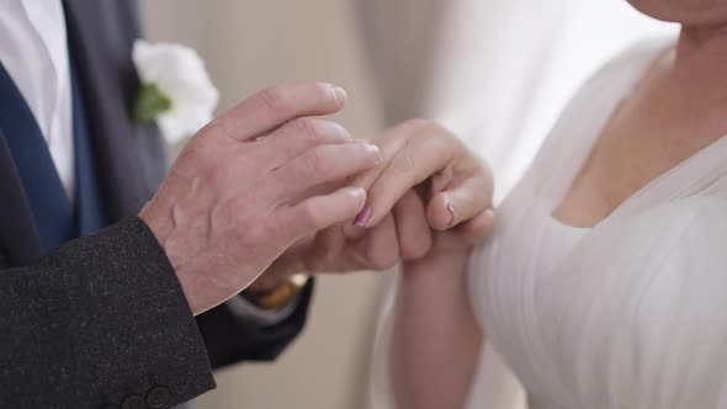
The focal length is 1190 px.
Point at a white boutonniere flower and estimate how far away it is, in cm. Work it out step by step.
Location: (173, 89)
Endpoints: (148, 42), (194, 133)
Apparent size = √((194 - 148)² + (133 - 42)²) = 102 px
Real size ≈ 8.0 cm
Depth = focal length · real size / apparent size = 1190 · 8.0 / 102 = 93.3 cm
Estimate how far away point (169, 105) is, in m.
0.921
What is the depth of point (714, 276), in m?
0.688
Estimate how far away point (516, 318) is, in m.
0.793
